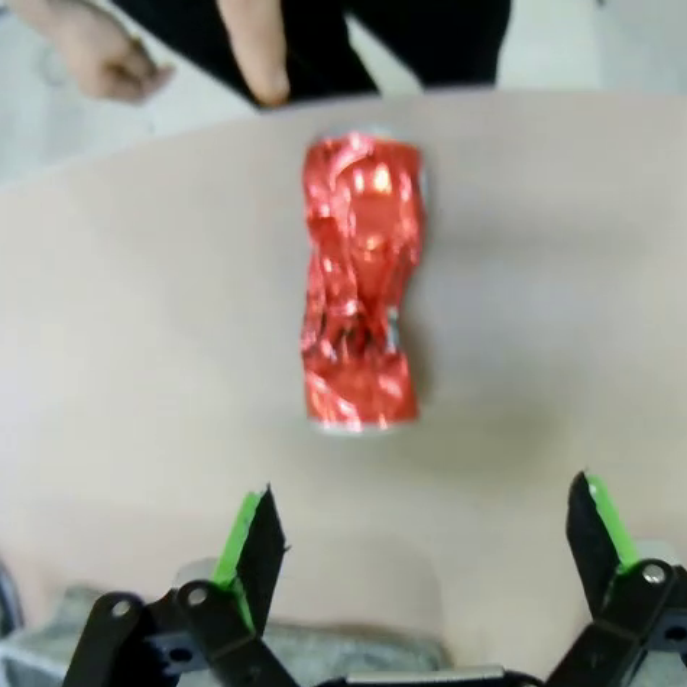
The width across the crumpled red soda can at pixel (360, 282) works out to 44 millimetres.
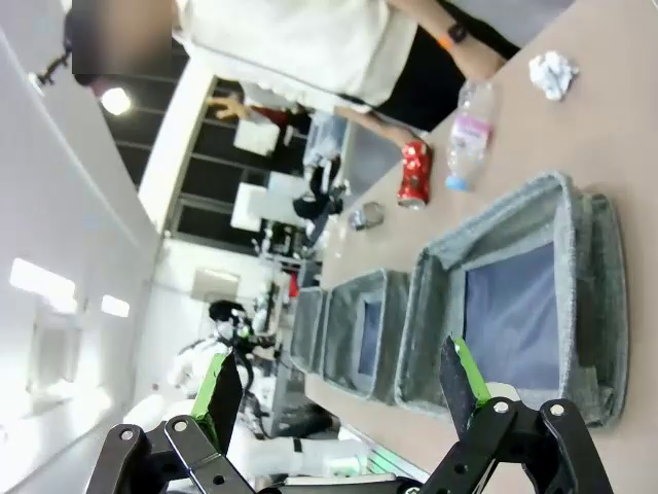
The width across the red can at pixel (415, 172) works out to 50 millimetres.
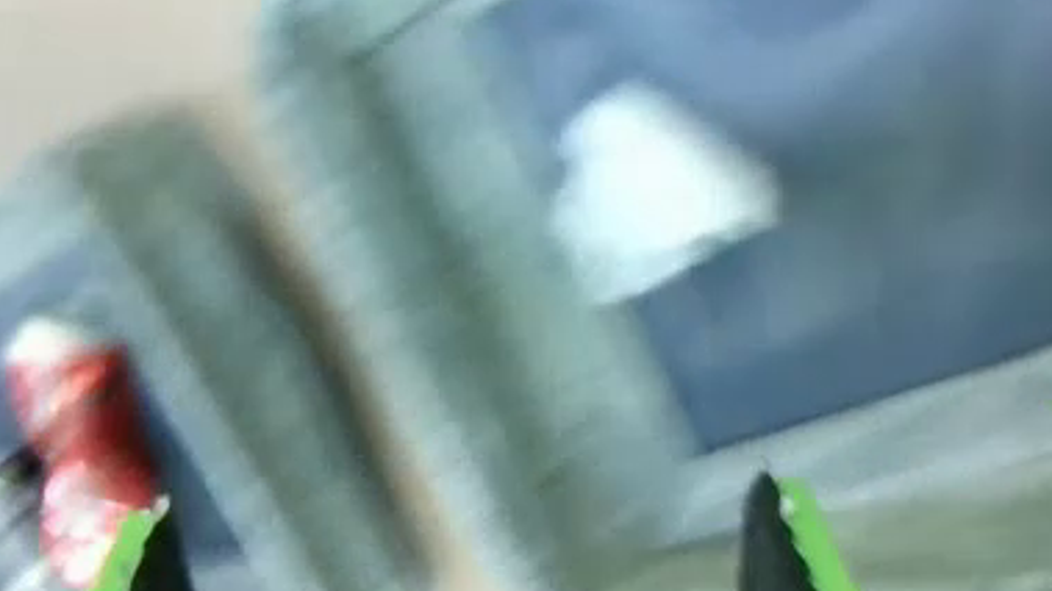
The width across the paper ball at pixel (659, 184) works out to 58 millimetres.
